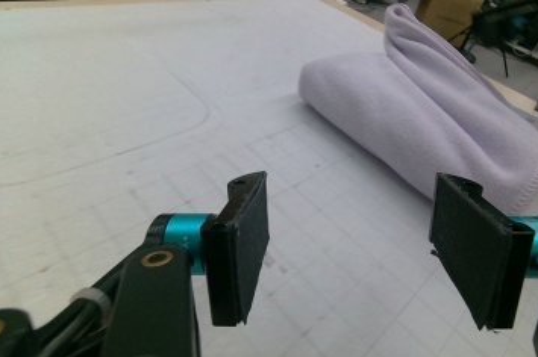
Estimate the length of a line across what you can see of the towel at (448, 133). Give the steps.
Physical span ~ 17.1 cm
Edges: (355, 53), (527, 201)
Apparent span = sqrt((527 - 355)**2 + (201 - 53)**2) = 227 px
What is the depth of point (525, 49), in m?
2.868
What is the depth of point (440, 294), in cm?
17.6
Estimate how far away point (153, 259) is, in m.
0.067
